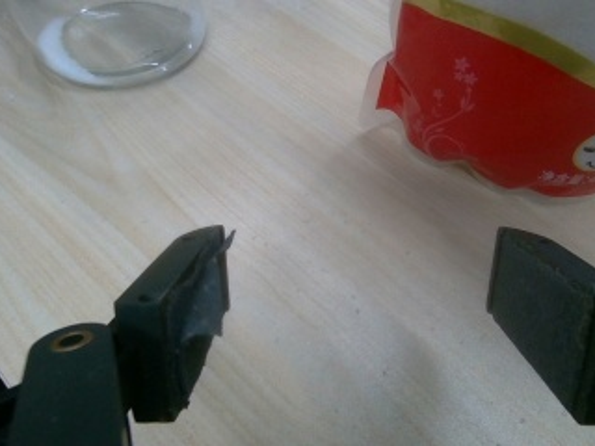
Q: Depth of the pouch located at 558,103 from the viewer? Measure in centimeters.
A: 11.0 cm
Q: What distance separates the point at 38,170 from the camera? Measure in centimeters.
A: 16.3 cm
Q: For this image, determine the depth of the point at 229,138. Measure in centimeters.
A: 17.3 cm
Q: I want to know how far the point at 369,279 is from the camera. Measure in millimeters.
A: 139 mm
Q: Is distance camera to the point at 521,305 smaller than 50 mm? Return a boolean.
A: False
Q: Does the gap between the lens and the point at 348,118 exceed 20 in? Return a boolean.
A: False
